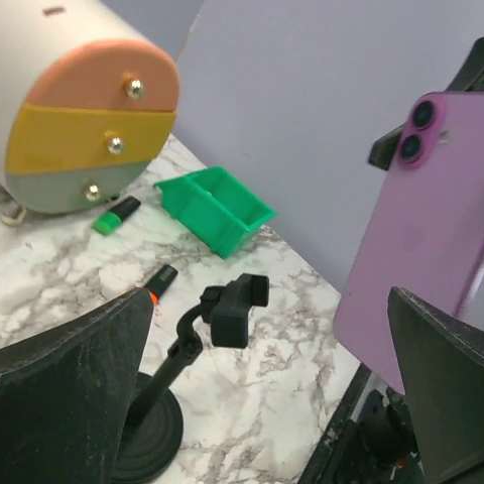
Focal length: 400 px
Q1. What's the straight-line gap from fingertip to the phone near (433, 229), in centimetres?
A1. 9.0 centimetres

